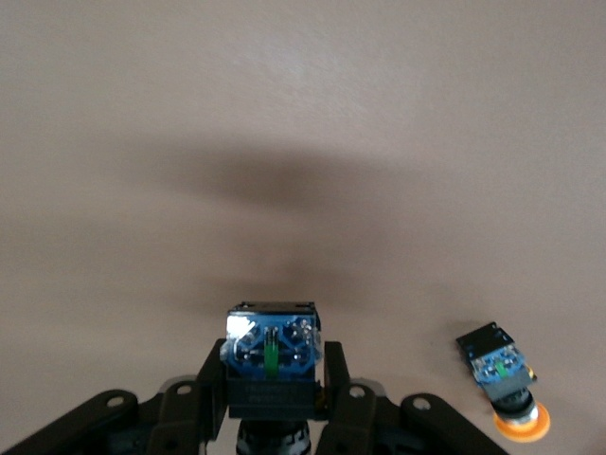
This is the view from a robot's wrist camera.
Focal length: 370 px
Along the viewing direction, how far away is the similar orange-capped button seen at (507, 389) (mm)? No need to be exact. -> 258 mm
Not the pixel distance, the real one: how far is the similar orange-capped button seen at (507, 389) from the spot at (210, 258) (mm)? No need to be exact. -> 231 mm
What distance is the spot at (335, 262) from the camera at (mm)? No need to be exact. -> 264 mm
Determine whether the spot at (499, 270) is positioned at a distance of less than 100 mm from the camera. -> no
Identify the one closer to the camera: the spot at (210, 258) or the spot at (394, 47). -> the spot at (394, 47)
